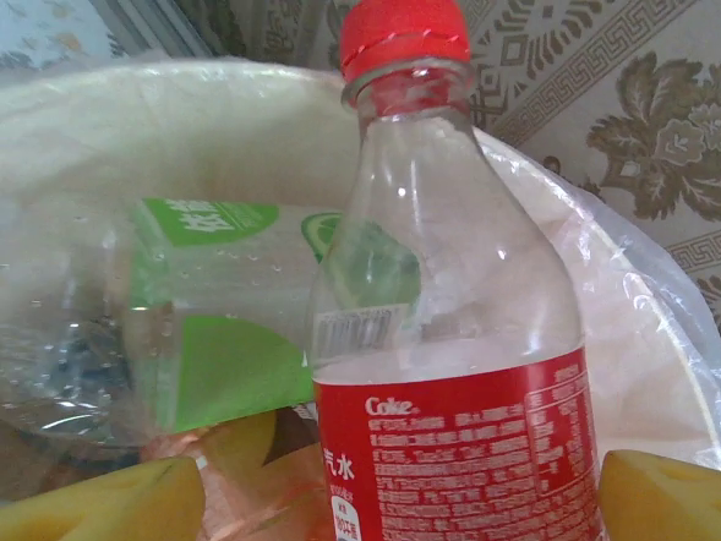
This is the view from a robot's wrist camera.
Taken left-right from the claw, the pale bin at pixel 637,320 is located 8 centimeters to the right.
